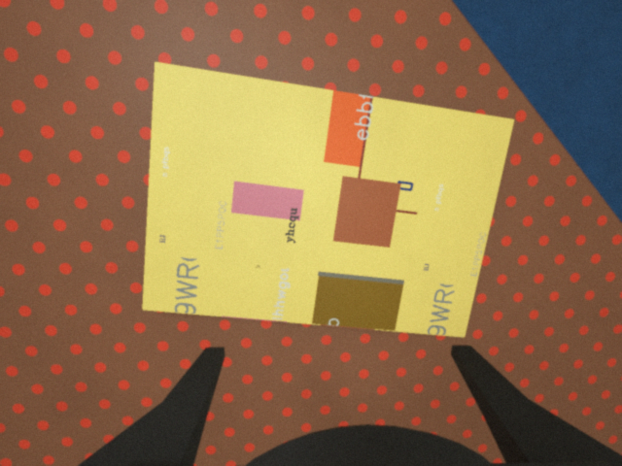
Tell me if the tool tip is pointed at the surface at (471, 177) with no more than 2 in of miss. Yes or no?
No
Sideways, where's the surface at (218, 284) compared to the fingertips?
Left: 6.9 cm
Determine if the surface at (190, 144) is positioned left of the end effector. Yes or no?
Yes
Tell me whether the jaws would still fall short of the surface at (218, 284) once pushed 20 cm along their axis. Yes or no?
No
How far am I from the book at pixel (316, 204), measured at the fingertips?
12.5 cm
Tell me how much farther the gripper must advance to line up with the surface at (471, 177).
13.4 cm
